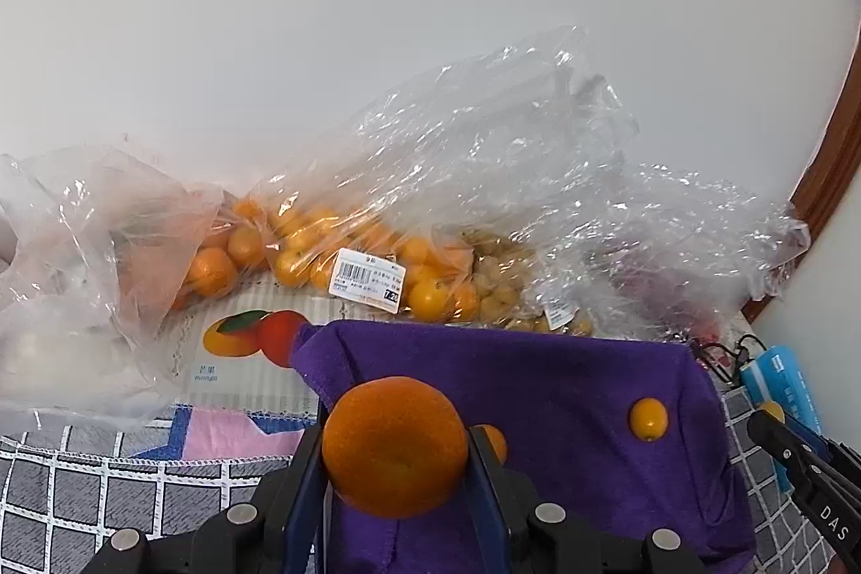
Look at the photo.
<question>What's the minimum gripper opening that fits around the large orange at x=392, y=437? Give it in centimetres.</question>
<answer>about 3.7 cm</answer>
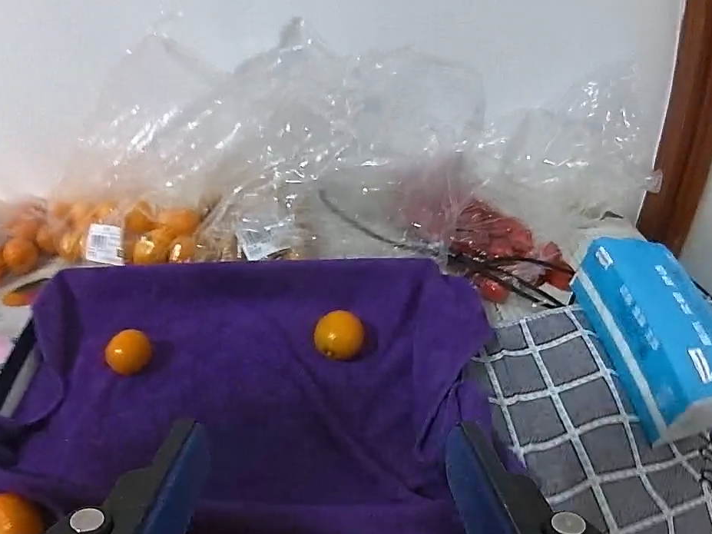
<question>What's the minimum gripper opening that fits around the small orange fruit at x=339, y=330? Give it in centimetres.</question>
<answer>about 3.5 cm</answer>
